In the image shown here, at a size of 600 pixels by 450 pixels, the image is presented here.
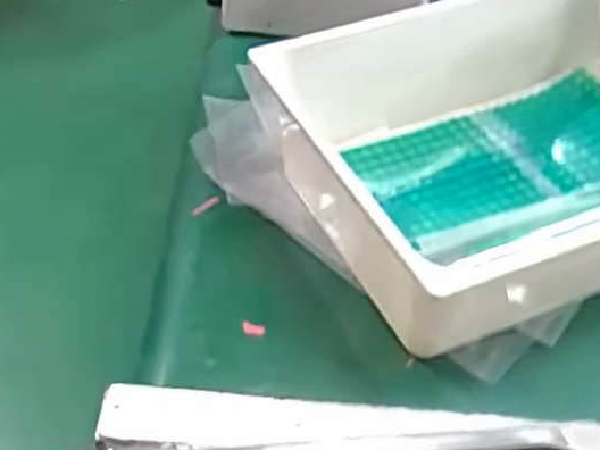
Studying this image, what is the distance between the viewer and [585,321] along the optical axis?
2.028 feet

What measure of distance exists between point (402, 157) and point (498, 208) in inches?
3.98

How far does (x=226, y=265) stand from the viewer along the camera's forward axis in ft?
2.109

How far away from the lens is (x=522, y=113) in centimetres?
77.1

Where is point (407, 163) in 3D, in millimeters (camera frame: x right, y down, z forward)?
(96, -54, 731)

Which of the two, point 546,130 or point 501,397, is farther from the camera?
point 546,130

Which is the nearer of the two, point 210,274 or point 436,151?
point 210,274

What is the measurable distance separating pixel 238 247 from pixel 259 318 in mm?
77

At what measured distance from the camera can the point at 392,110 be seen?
75.1 centimetres

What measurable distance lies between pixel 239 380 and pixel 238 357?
0.021m

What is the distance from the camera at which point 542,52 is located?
783mm

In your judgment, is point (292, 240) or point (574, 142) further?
point (574, 142)

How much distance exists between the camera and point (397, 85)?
0.740m

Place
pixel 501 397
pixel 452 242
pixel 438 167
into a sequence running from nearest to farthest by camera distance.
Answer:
pixel 501 397 → pixel 452 242 → pixel 438 167

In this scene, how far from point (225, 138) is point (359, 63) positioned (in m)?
0.136

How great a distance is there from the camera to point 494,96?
0.799 m

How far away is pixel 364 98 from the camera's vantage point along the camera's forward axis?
72.4 centimetres

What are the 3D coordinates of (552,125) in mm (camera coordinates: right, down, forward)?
(228, -88, 749)

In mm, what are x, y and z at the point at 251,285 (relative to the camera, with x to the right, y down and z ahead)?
(-40, 50, 628)

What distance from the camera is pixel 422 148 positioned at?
741 mm

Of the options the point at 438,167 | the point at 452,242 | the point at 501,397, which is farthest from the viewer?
the point at 438,167

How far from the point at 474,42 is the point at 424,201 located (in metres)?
0.170

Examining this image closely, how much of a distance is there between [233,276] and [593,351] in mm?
280
